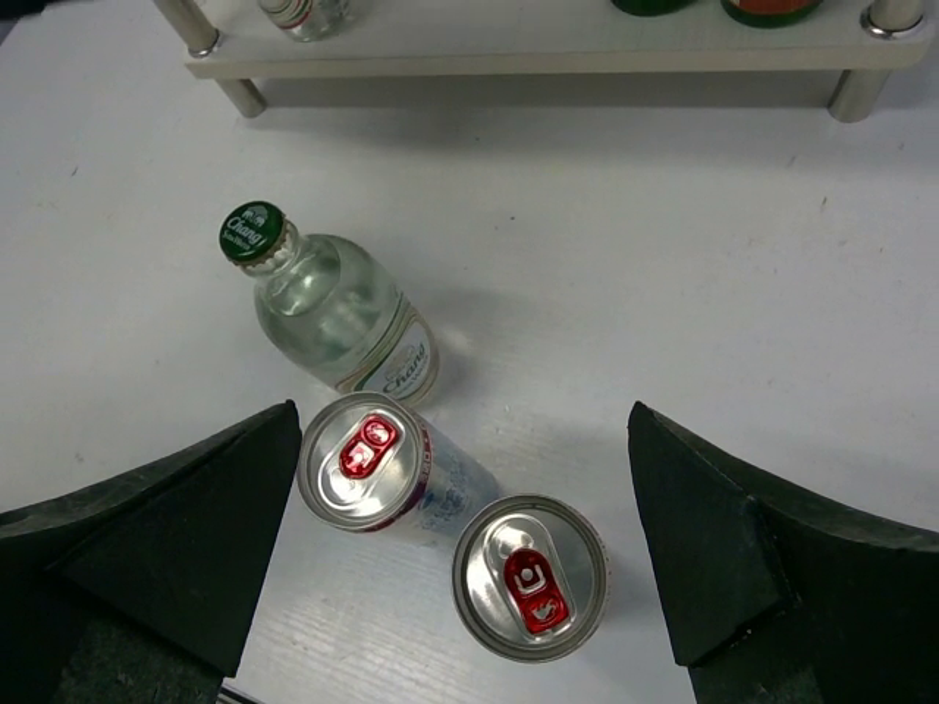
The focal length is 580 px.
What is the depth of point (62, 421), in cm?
42.0
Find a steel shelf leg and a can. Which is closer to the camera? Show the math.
Steel shelf leg: at (194, 28), depth ≈ 42.0 cm
Can: at (530, 558), depth ≈ 18.4 cm
Compare the depths: 18.4 < 42.0
Answer: can
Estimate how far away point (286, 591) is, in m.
0.335
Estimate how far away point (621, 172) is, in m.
0.389
